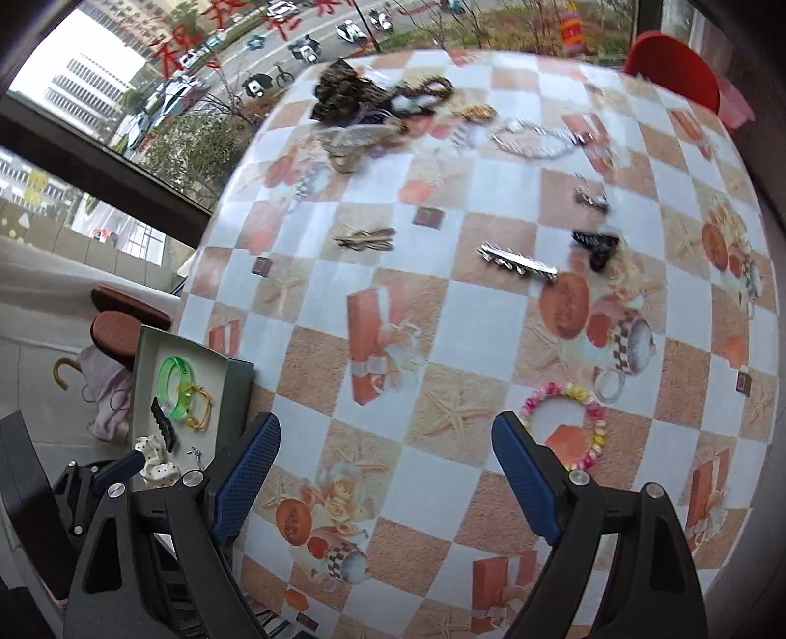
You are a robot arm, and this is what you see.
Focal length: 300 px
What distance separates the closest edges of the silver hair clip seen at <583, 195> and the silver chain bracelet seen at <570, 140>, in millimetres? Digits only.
30
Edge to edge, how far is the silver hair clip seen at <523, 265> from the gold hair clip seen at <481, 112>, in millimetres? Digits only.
160
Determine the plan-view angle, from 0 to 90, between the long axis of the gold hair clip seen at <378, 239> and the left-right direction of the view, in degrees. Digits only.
7
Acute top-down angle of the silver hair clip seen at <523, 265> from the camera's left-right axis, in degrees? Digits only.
27
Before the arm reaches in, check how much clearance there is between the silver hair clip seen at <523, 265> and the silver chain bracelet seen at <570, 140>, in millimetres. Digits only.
110
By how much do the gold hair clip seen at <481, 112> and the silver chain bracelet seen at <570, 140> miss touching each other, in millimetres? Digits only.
16
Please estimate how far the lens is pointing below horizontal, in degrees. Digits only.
68
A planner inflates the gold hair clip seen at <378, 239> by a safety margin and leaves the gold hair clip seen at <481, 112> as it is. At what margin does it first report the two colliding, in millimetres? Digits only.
161
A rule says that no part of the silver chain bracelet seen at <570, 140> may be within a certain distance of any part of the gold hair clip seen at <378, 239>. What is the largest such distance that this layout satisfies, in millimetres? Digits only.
140
